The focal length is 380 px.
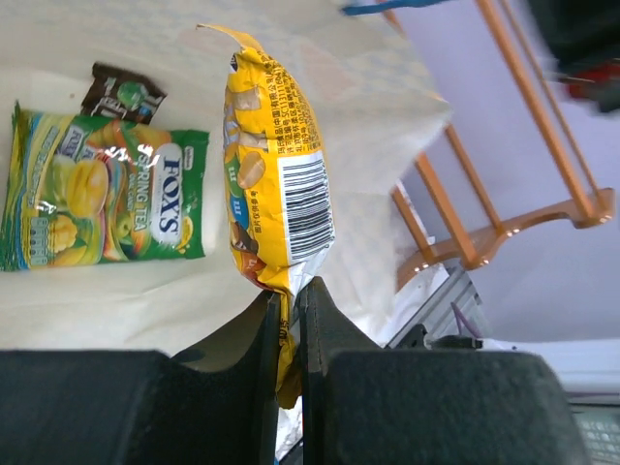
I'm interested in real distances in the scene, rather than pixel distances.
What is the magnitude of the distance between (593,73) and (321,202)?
3.01 inches

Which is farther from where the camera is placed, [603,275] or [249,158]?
[603,275]

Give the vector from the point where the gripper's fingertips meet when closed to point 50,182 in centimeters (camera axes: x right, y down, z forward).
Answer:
(-21.1, -6.4, 16.3)

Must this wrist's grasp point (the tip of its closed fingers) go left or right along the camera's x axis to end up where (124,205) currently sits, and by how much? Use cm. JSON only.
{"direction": "left", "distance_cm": 16.8}

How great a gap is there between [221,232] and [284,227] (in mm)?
360

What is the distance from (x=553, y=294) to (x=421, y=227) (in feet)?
0.871

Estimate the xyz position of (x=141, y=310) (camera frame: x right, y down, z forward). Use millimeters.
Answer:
(-170, 72, 375)

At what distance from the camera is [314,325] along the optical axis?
0.306 feet

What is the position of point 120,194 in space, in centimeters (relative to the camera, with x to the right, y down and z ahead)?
(-17.7, -4.0, 34.6)

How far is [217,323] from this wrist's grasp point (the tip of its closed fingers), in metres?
0.299

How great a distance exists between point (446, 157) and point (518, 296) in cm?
33.6

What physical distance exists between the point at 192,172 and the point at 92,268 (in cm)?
13.3

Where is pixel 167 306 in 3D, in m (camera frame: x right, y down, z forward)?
(-0.152, 0.071, 0.391)

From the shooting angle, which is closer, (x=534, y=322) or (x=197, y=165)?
(x=197, y=165)

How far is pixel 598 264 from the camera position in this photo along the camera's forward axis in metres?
0.617

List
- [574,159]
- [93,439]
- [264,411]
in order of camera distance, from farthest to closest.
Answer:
[574,159]
[264,411]
[93,439]

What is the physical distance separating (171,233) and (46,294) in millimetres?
119

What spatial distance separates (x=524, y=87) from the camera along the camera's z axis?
41.9 cm

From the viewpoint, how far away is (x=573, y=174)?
42.6 centimetres

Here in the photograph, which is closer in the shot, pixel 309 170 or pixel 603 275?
pixel 309 170

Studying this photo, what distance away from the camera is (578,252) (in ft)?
2.068

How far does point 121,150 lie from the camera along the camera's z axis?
34.6 cm

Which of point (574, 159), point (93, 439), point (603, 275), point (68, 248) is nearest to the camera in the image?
point (93, 439)

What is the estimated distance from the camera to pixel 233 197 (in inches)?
4.59

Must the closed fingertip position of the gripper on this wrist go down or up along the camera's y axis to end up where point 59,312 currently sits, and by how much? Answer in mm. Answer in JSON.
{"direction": "down", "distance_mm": 47}

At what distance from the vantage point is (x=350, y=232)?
60.1 cm

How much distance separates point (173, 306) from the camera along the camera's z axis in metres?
0.396
